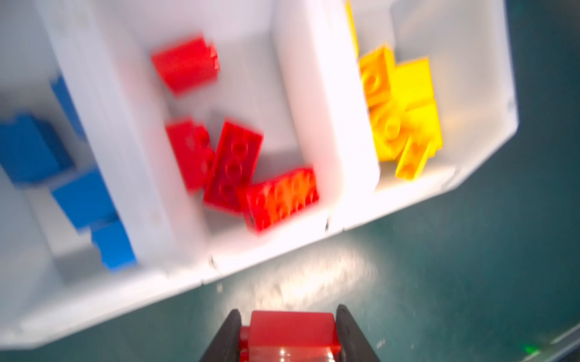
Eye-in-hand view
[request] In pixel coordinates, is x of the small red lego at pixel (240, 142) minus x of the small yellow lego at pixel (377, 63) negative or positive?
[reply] negative
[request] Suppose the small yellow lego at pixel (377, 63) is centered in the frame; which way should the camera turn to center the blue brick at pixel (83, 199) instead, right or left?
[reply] left
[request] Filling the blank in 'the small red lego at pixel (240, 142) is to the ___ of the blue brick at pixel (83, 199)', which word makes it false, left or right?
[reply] left
